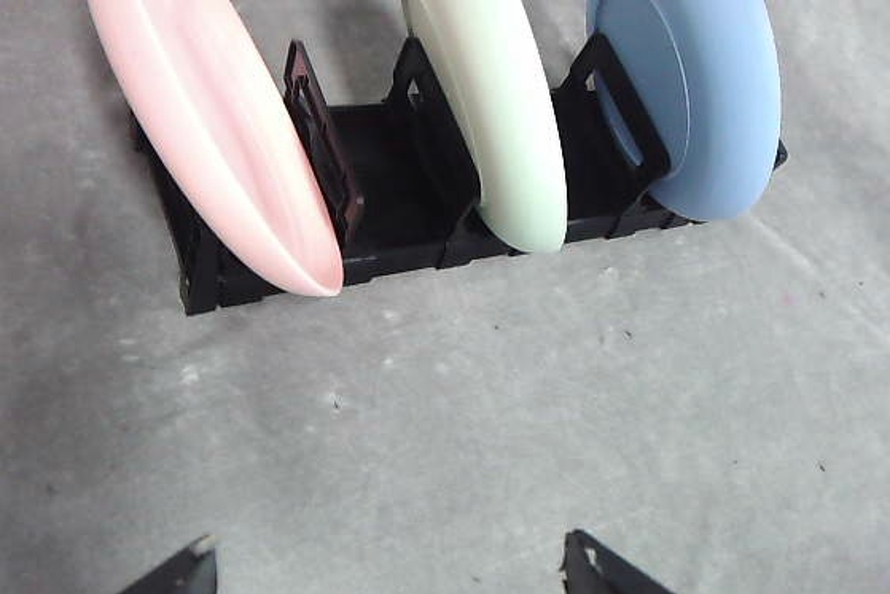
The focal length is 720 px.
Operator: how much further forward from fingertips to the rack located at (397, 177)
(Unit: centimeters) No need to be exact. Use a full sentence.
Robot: The approach depth from the fingertips to the rack located at (397, 177) is about 37 centimeters.
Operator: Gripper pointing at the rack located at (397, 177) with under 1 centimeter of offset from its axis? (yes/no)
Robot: No
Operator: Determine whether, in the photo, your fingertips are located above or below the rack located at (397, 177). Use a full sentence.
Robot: The fingertips appear below the rack located at (397, 177) in the photo.
